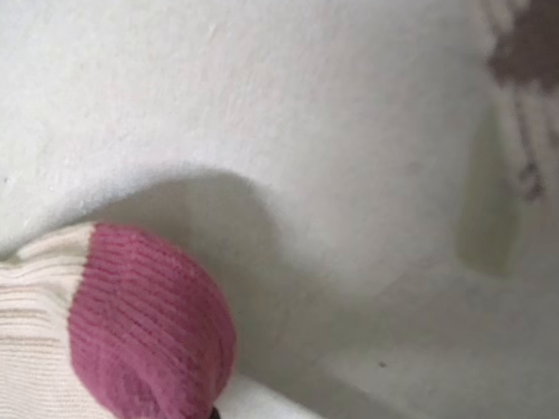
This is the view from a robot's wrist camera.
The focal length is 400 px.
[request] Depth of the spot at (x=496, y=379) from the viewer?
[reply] Approximately 0.099 meters.
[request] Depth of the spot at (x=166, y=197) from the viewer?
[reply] Approximately 0.101 meters.
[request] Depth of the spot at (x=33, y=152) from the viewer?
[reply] Approximately 0.105 meters.
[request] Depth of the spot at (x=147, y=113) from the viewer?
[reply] Approximately 0.096 meters.
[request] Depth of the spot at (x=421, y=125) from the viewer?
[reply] Approximately 0.088 meters.
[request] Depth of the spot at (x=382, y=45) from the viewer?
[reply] Approximately 0.085 meters.
